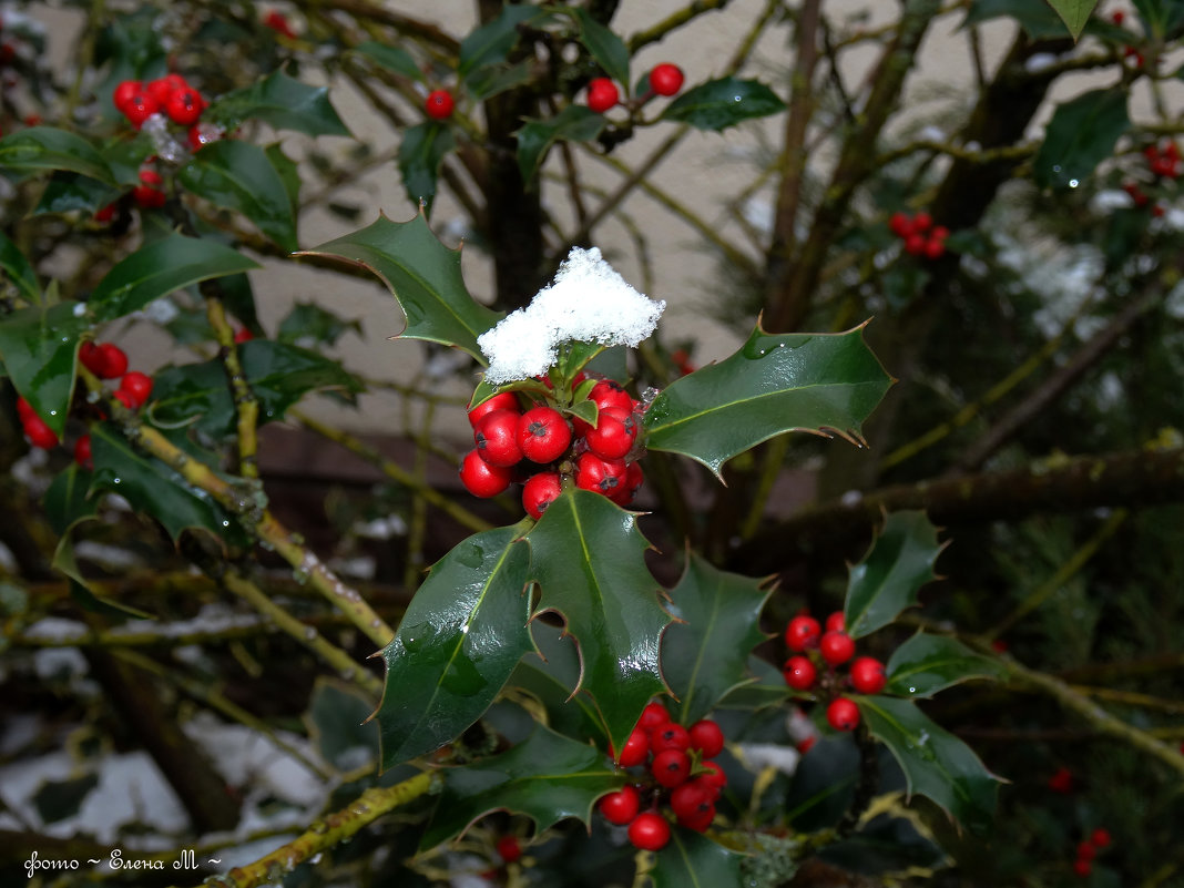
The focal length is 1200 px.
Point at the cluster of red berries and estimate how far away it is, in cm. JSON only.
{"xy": [553, 448], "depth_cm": 19.6}
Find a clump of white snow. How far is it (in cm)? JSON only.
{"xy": [570, 317], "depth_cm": 19.7}
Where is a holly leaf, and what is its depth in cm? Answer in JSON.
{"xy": [602, 602], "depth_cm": 19.7}
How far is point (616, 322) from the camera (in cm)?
19.7
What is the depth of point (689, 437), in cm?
20.6
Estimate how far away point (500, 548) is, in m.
0.211
